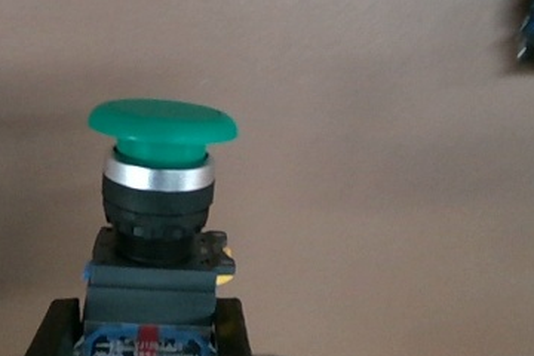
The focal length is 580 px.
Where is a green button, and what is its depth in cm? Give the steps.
Location: (160, 132)
Edges: (104, 134), (236, 134)
Apparent span = 236 - 104 = 132 px
Real span ≈ 3.3 cm
Distance = focal length · real span / apparent span = 580 · 3.3 / 132 = 14.5 cm
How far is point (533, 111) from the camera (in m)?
0.300
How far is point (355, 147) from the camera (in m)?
0.304
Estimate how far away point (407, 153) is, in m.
0.304
